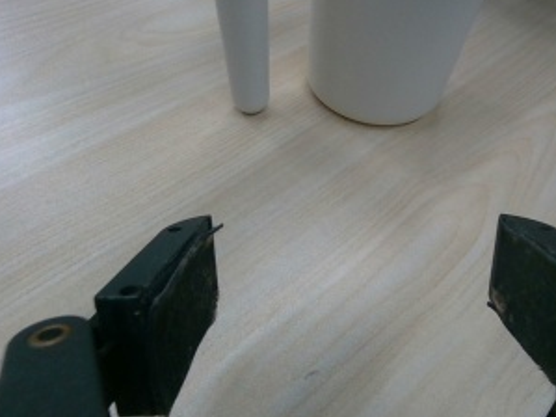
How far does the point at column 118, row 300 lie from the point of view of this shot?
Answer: The point at column 118, row 300 lies at roughly 6.6cm from the camera.
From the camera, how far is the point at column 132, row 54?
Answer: From the look of it, the point at column 132, row 54 is 22.2cm from the camera.
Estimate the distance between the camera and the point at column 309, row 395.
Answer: The scene depth at the point at column 309, row 395 is 11.7cm.
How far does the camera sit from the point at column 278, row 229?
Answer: Along the camera's viewing axis, the point at column 278, row 229 is 15.3cm out.
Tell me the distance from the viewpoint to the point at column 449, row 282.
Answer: In camera coordinates, the point at column 449, row 282 has a depth of 14.0cm.
